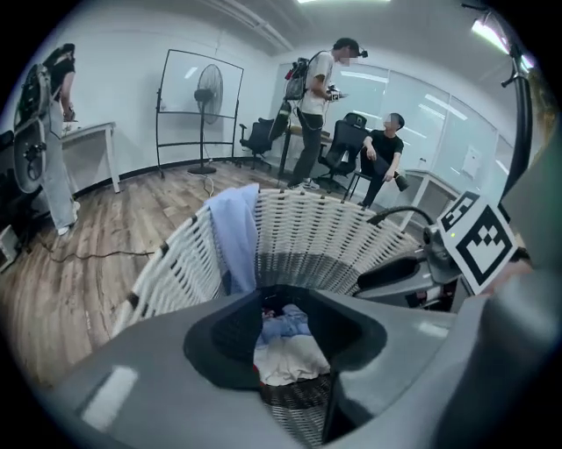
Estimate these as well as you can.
The point at (x=335, y=267) appears at a camera distance of 12.1 inches.
Of the point at (x=167, y=285) and the point at (x=196, y=276), the lower depth value goes to the point at (x=167, y=285).
The range offset of the point at (x=236, y=152) beyond the point at (x=207, y=227) is 95.6 inches.
Looking through the camera, the point at (x=169, y=246) is about 3.8 inches away.
The camera sees the point at (x=338, y=167) at a depth of 65.8 inches.
The estimated distance from the point at (x=169, y=246) to the point at (x=338, y=167) is 78.6 inches.
